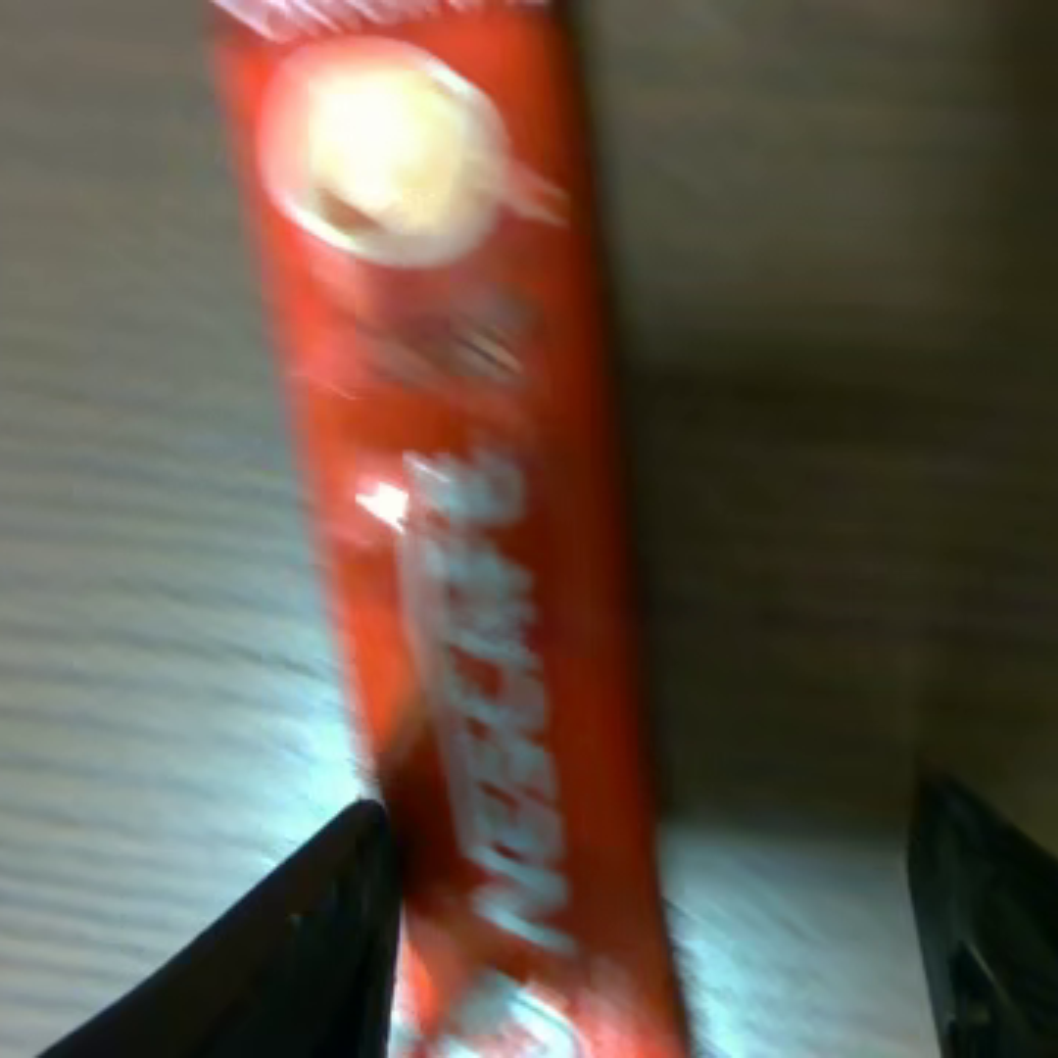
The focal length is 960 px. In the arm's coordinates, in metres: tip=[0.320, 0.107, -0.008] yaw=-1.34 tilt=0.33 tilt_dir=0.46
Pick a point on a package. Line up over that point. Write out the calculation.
Package: at (407, 113)
Spot straight below the gripper: (627, 874)
Offset right in the picture ≈ -0.018 m
Offset up in the picture ≈ 0.070 m
Picture right, in the arm's axes = (cos(yaw), sin(yaw)) = (cos(-1.34), sin(-1.34)) = (0.229, -0.973)
Picture up, in the arm's axes = (-sin(yaw), cos(yaw)) = (0.973, 0.229)
Move = offset right × picture right + offset up × picture up = -0.018 × (0.229, -0.973) + 0.070 × (0.973, 0.229) = (0.064, 0.034) m
Goal = tip + move = (0.320, 0.107) + (0.064, 0.034) = (0.384, 0.141) m
Length of the move = √(0.064² + 0.034²) = 0.072 m
Lined up before moving (within 0.02 m)? 0.072 ≥ 0.02, so no
